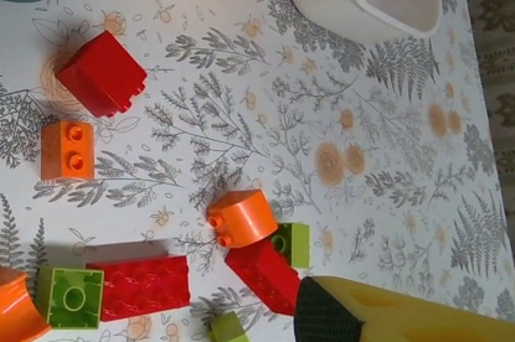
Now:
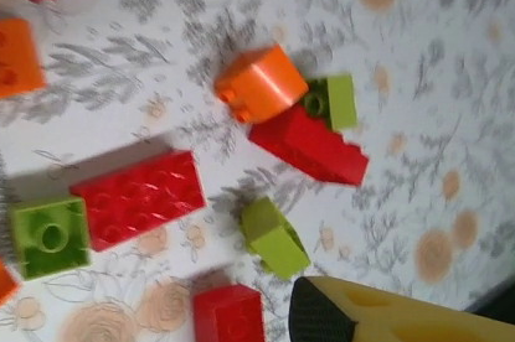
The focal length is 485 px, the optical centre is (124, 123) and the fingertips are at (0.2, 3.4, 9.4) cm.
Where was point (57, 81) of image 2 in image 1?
[97, 177]
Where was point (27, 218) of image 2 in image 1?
[60, 277]
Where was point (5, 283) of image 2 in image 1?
[26, 330]
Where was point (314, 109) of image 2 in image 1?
[279, 247]
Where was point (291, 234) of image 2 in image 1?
out of view
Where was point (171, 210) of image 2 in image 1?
[165, 300]
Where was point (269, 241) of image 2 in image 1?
out of view
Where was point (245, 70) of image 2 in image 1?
[232, 204]
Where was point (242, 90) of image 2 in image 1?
[228, 219]
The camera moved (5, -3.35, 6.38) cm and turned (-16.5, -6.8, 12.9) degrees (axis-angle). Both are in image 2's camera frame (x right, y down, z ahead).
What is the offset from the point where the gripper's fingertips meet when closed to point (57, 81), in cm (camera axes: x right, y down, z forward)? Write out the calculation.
In image 1: (97, 177)
Lens distortion: small
With the camera's turn undone = (97, 177) rotated by (16.5, 6.8, -12.9) degrees = (152, 35)
Disparity in x = 152 - 57 = 95 px
Pixels from centre = 152 - 124 = 28 px
Depth = (focal length * move right - pixels from centre * move ahead) / disparity = (485 * 5 - 28 * 6.38) / 95 = (2425 - 178.64) / 95 = 2246.36 / 95 = 23.6 cm
Right of the camera = (x - centre x) * depth / focal length = (57 - 124) * 23.6 / 485 = -3.3 cm
Down from the camera = (y - centre y) * depth / focal length = (81 - 123) * 23.6 / 485 = -2.0 cm
From the fingertips = (right, down, depth) - fingertips = (-3.3, -2.0, 23.6) - (0.2, 3.4, 9.4) = (-3.5, -5.4, 14.2) cm
Would closing now pinch that exact spot? no
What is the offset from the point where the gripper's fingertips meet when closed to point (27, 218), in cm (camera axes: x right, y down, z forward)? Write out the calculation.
In image 1: (60, 277)
Lens distortion: small
With the camera's turn undone = (60, 277) rotated by (16.5, 6.8, -12.9) degrees = (138, 136)
Disparity in x = 138 - 27 = 111 px
Pixels from centre = 138 - 124 = 14 px
Depth = (focal length * move right - pixels from centre * move ahead) / disparity = (485 * 5 - 14 * 6.38) / 111 = (2425 - 89.32) / 111 = 2335.68 / 111 = 21.0 cm
Right of the camera = (x - centre x) * depth / focal length = (27 - 124) * 21.0 / 485 = -4.2 cm
Down from the camera = (y - centre y) * depth / focal length = (218 - 123) * 21.0 / 485 = 4.1 cm
From the fingertips = (right, down, depth) - fingertips = (-4.2, 4.1, 21.0) - (0.2, 3.4, 9.4) = (-4.4, 0.7, 11.6) cm
Would closing now pinch that exact spot? no
